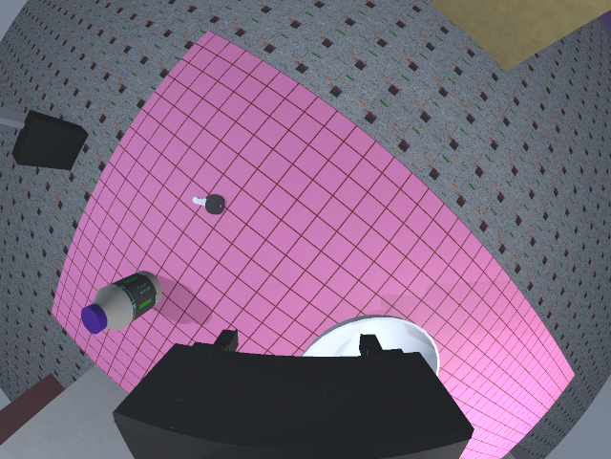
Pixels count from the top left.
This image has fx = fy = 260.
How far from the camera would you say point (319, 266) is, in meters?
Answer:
About 0.31 meters
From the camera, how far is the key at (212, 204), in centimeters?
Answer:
About 30 centimeters
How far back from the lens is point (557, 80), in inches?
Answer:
About 44 inches
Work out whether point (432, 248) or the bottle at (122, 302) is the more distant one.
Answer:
Point (432, 248)
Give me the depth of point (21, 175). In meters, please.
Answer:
About 1.14 meters
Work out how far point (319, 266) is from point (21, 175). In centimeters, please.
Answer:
About 239 centimeters
